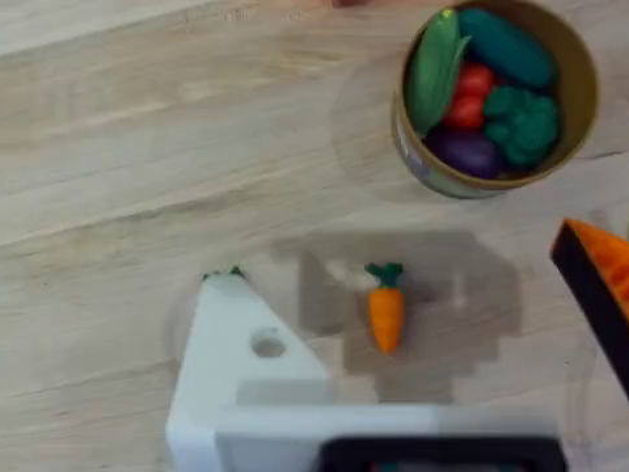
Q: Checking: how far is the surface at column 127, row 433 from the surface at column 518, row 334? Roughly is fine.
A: ~350 millimetres.
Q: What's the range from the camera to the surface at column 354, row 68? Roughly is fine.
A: ~478 millimetres.
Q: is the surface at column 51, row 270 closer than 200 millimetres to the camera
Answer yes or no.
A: No.
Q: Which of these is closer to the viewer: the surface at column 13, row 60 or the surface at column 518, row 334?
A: The surface at column 518, row 334.
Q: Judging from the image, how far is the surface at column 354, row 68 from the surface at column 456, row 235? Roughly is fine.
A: ~194 millimetres.
